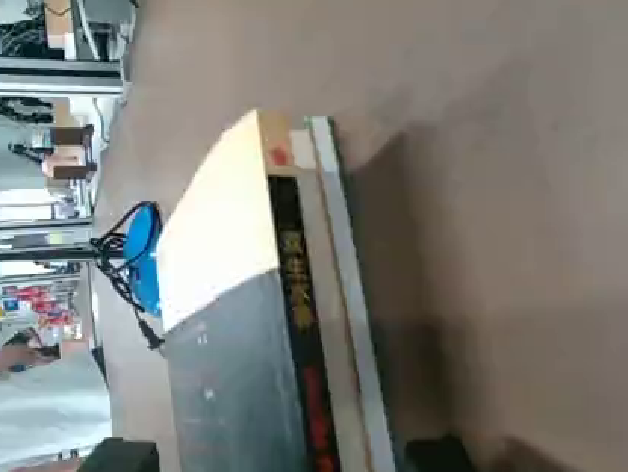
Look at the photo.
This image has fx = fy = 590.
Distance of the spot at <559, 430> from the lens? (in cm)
roughly 13.9 centimeters

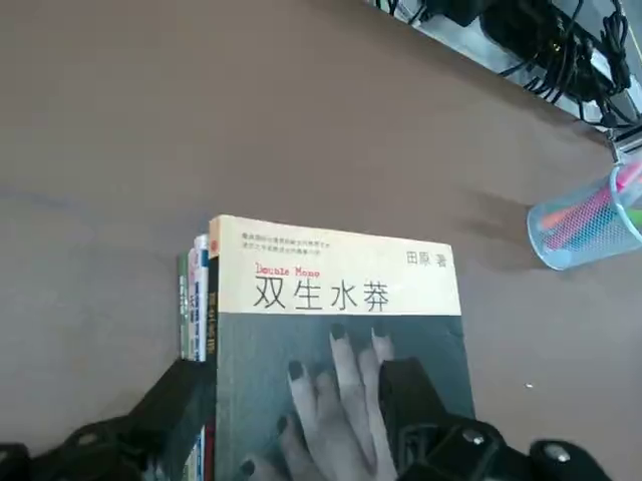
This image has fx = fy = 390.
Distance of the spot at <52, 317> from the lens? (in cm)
roughly 20.0 centimeters

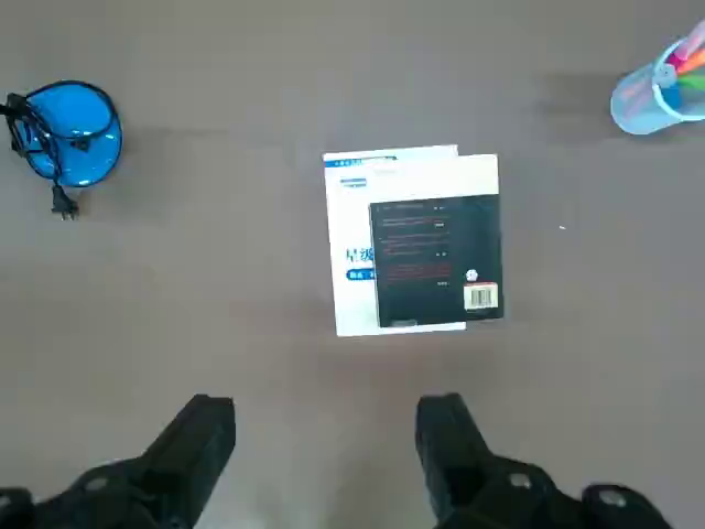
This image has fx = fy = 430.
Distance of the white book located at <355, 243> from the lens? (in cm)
roughly 55.3 centimeters

